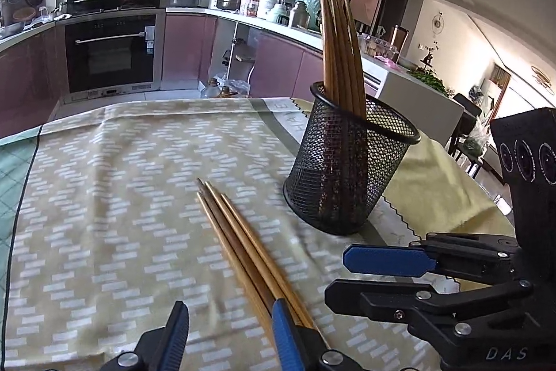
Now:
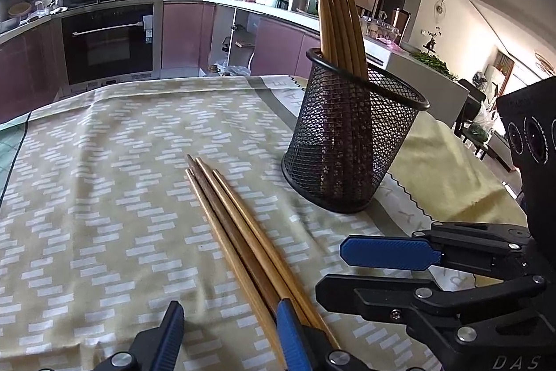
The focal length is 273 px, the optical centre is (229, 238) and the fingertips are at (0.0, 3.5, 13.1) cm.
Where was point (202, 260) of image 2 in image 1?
[214, 278]
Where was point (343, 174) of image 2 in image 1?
[340, 199]
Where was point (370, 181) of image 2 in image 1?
[364, 205]
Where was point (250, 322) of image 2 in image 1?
[257, 333]
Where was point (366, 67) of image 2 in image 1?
[364, 103]
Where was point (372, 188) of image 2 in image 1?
[366, 211]
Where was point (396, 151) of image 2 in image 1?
[390, 176]
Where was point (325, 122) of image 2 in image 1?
[325, 151]
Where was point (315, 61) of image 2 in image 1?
[318, 97]
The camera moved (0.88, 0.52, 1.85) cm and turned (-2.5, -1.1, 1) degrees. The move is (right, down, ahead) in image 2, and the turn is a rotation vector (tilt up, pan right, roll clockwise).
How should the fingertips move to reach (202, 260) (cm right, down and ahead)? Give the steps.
Same point in image 1: (214, 278)
Lens distortion: small
With the camera's turn undone = (214, 278) rotated by (2.5, 1.1, -1) degrees = (220, 266)
Shift in x = 220 − 202 = 18 px
Pixels from centre = 220 − 229 = -9 px
Depth = (focal length × move right − pixels from centre × move ahead) / shift = (273 × 0.88 − (-9) × 1.85) / 18 = (240.24 − (-16.65)) / 18 = 256.89 / 18 = 14.3 cm
Right of the camera = (x − centre x) × depth / focal length = (202 − 229) × 14.3 / 273 = -1.4 cm
Down from the camera = (y − centre y) × depth / focal length = (260 − 238) × 14.3 / 273 = 1.2 cm
From the fingertips = (right, down, depth) − fingertips = (-1.4, 1.2, 14.3) − (0.0, 3.5, 13.1) = (-1.4, -2.3, 1.2) cm
Would the fingertips close on that exact spot? no
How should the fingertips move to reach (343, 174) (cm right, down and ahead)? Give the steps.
Same point in image 1: (340, 199)
Lens distortion: too large to triangulate
Depth by eye ≈ 16.7 cm
Right of the camera ≈ 7.6 cm
Down from the camera ≈ -4.3 cm
From the fingertips = (right, down, depth) − fingertips = (7.6, -4.3, 16.7) − (0.0, 3.5, 13.1) = (7.6, -7.8, 3.6) cm
Would the fingertips close on that exact spot? no
